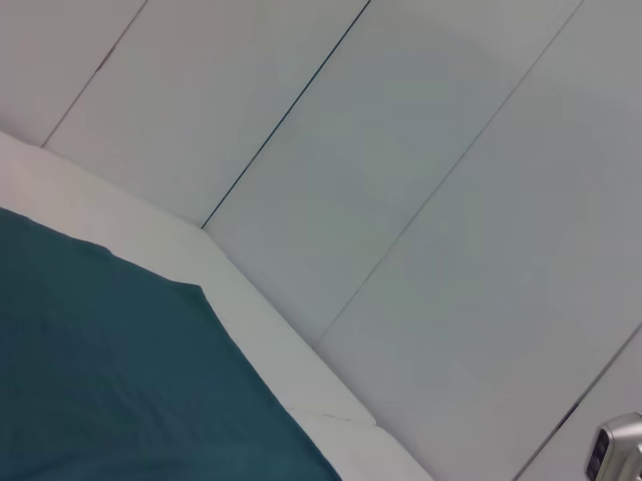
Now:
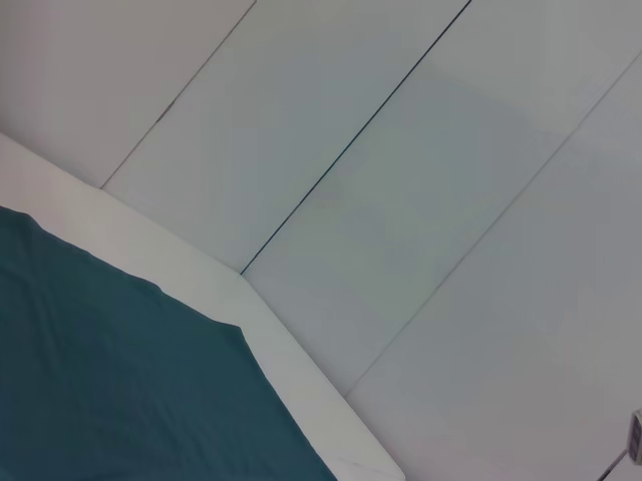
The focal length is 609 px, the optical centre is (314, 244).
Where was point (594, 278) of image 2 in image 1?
[558, 215]
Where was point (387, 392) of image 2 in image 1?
[356, 340]
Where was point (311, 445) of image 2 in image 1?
[278, 402]
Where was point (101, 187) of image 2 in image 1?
[43, 145]
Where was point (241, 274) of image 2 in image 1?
[202, 227]
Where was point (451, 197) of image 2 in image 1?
[413, 139]
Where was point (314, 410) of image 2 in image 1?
[281, 365]
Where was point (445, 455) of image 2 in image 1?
[415, 399]
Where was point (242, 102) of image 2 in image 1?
[188, 46]
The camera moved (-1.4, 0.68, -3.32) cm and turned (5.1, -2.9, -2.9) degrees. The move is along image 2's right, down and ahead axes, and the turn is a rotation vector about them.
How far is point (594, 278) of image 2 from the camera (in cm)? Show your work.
Same point in image 1: (558, 215)
Lens distortion: small
Without the rotation = (558, 215) rotated by (-5.1, 2.9, 2.9) degrees = (595, 283)
Disparity in y = 283 - 278 = 5 px, too small to triangulate
Depth: about 94.2 cm
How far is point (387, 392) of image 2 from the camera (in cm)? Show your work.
Same point in image 1: (356, 340)
Lens distortion: small
Without the rotation = (356, 340) rotated by (-5.1, 2.9, 2.9) degrees = (382, 400)
Disparity in y = 400 - 392 = 8 px, too small to triangulate
Depth: about 105.8 cm
